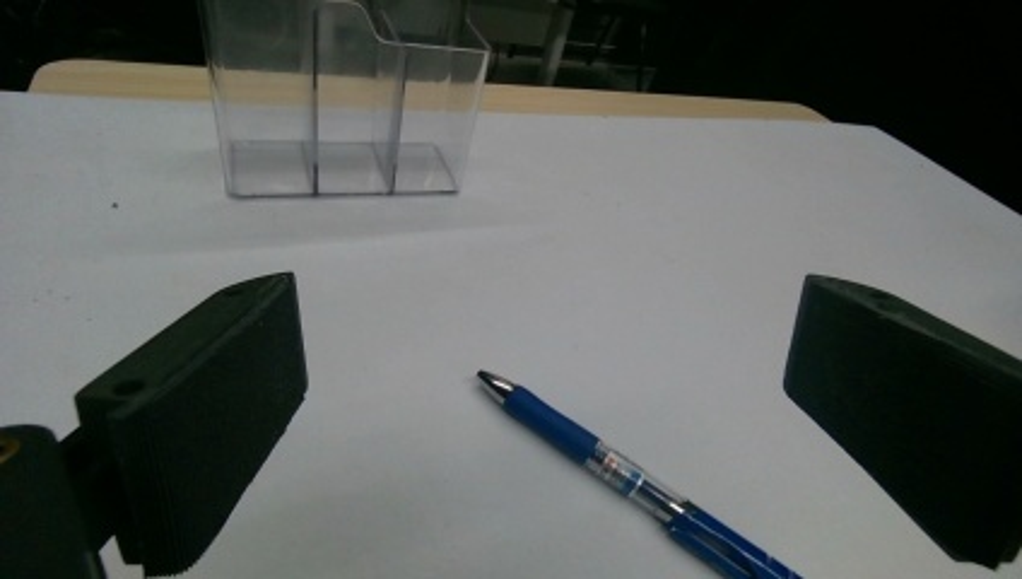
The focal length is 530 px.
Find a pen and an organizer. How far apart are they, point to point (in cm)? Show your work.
Pen: pixel (697, 531), depth ≈ 18.6 cm
Organizer: pixel (345, 78), depth ≈ 24.4 cm
Difference in the image plane ≈ 23.5 cm
Depth difference = 24.4 − 18.6 = 5.8 cm
Straight-line distance = √(difference in the image plane² + depth difference²) = √(23.5² + 5.8²) = 24.2 cm
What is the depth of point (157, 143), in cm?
28.3
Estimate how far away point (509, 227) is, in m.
0.301
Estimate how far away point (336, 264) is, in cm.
24.8
